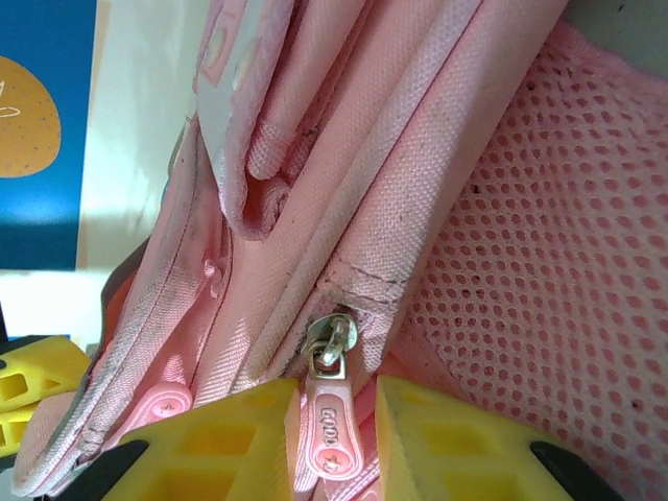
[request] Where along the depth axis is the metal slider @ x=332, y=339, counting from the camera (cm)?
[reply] 8.1
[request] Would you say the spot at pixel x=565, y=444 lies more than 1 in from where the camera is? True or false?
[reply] True
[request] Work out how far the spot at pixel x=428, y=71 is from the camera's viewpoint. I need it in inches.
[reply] 2.6
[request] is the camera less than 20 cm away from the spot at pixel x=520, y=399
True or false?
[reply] True
